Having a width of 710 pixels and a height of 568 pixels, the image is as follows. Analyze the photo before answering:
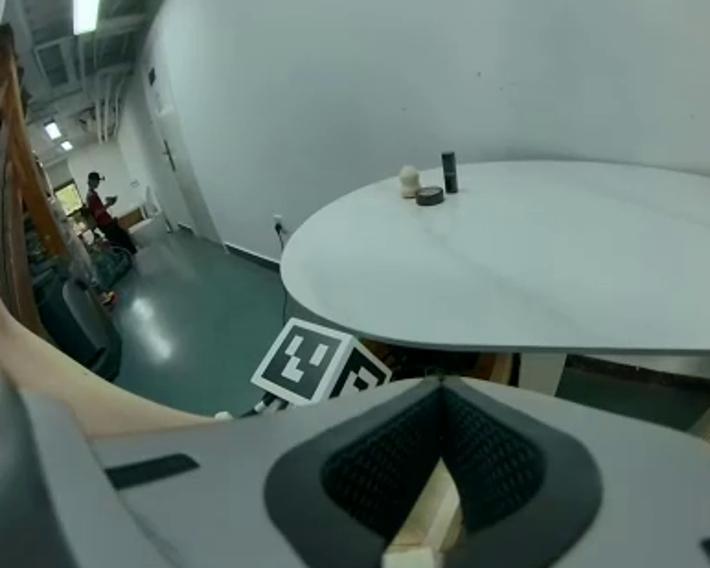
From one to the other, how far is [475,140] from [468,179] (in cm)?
21.9

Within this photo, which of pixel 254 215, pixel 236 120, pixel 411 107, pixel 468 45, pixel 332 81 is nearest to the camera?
pixel 468 45

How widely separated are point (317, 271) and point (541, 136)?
0.59 meters

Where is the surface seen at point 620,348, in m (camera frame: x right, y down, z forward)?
(0.188, 0.057, 0.144)

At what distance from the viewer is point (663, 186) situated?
0.27 m

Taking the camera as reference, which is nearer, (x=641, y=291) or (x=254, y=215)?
(x=641, y=291)

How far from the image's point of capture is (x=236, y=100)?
1.30 metres

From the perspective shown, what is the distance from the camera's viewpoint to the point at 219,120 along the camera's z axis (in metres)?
1.54

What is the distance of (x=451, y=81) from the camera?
56.0 centimetres

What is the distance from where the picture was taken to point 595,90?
13.60 inches

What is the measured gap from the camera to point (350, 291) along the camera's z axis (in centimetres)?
30.1

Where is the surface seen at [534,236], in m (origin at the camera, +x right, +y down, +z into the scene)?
(0.211, -0.053, 0.280)

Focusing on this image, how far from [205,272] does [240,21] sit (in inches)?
83.07

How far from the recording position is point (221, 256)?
2768 millimetres

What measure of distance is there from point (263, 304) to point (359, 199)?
1.57 m

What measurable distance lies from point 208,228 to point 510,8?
3126 millimetres

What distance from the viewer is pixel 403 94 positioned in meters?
0.67

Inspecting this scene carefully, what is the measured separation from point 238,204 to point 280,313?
0.82 meters

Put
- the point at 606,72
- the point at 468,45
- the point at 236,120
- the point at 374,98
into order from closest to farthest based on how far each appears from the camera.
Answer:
1. the point at 606,72
2. the point at 468,45
3. the point at 374,98
4. the point at 236,120

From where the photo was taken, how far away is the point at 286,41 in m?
0.86

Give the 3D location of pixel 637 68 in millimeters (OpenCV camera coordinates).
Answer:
(533, -423, 256)

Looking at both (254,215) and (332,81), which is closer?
(332,81)

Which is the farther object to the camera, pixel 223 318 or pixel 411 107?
pixel 223 318
